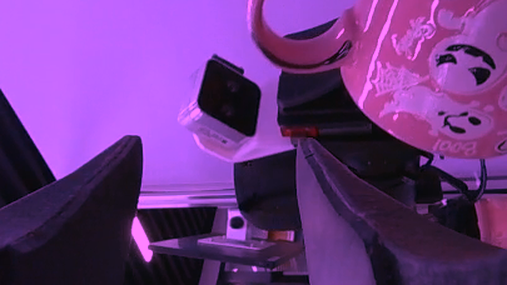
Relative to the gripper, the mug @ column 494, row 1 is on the right.
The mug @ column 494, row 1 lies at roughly 0.146m from the camera.
